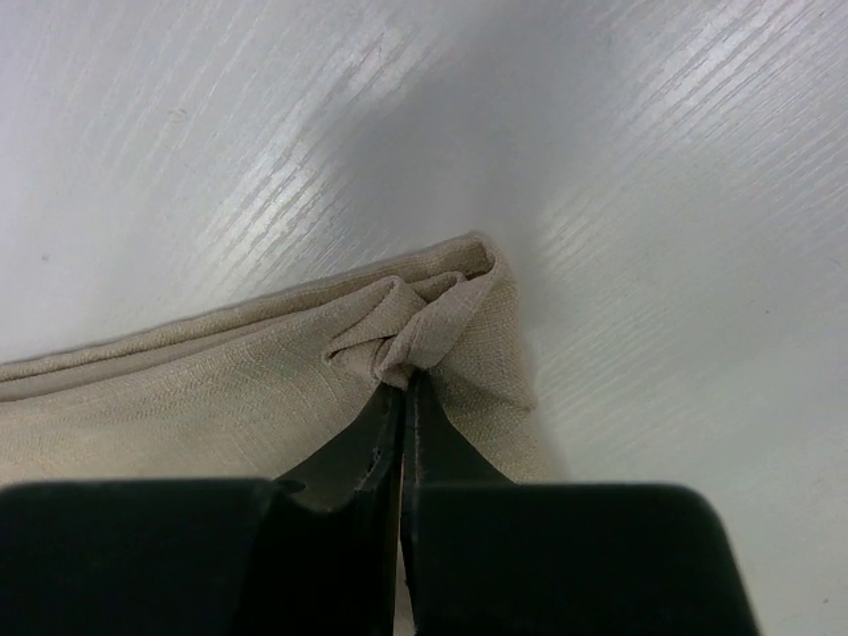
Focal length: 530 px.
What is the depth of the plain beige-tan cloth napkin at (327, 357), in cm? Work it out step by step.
Actual size ~ 15.1 cm
Edge pixels: (30, 360), (521, 356)
Size in the image = sqrt((521 - 30)**2 + (360 - 356)**2) = 491 px
Depth = focal length * actual size / size in the image = 530 * 15.1 / 491 = 16.3 cm
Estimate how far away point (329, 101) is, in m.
0.117
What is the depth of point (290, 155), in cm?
12.4
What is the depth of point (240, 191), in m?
0.130
